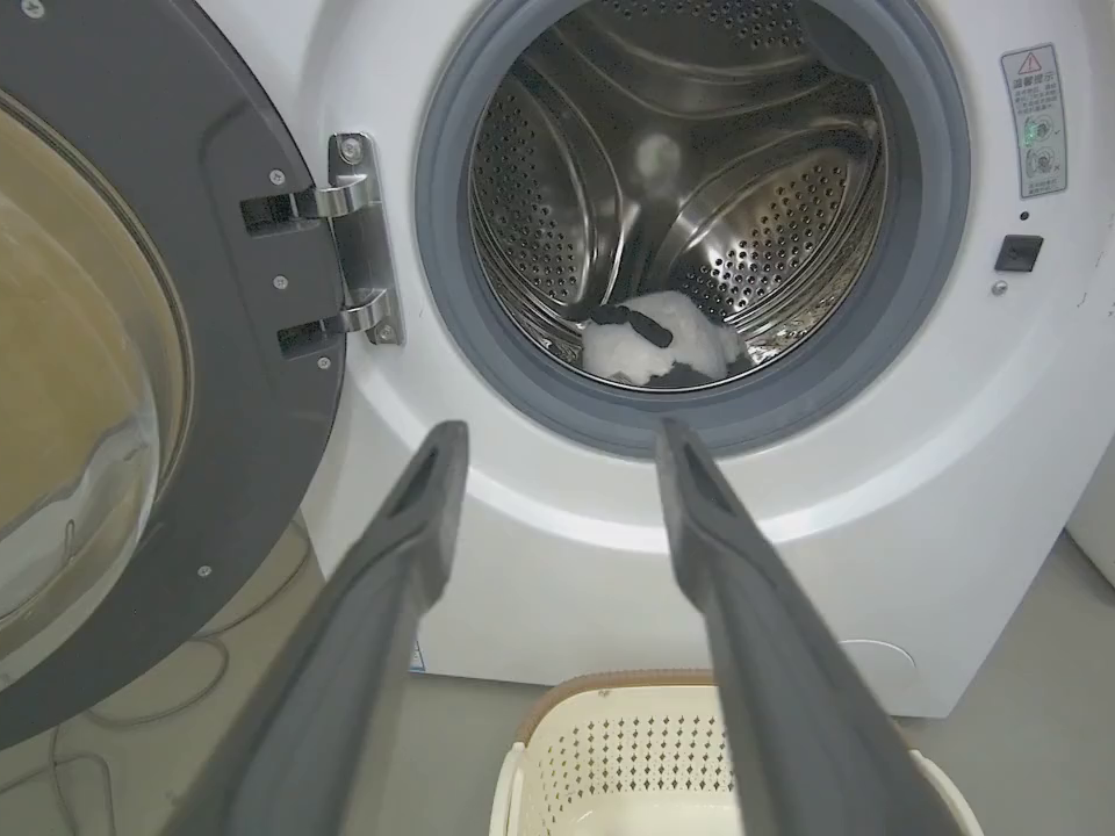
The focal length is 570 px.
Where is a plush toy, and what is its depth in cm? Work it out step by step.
Position in the image: (652, 340)
Endpoints: (582, 339), (741, 339)
Size in the image = 741 - 582 = 159 px
True size: about 15.2 cm
Distance from the camera = focal length * true size / size in the image = 570 * 15.2 / 159 = 54.5 cm
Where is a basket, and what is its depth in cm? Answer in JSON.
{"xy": [616, 770], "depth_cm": 49.5}
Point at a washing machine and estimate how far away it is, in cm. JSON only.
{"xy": [254, 228], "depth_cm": 31.4}
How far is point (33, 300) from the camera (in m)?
0.20
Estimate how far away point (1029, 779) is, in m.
0.51
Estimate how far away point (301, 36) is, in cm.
30.6
